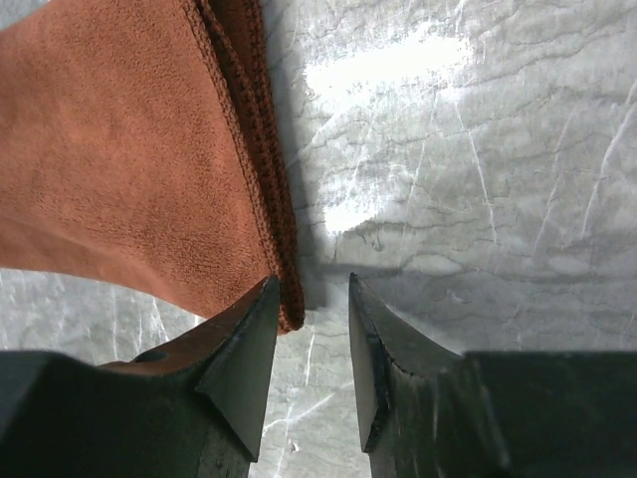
Of the pair point (372, 270) and point (57, 116), the one farther out is point (57, 116).
Of the pair point (306, 226) and point (36, 438), the one farther out is point (306, 226).
Of the pair point (50, 159) and point (553, 76), the one farther out is point (50, 159).
The camera is separated from point (382, 319) by 10.0 cm.
In the real scene, point (553, 76) and point (50, 159) are separated by 25.5 cm, point to point.
The vector from point (382, 319) to point (306, 226) has a length of 7.0 cm.
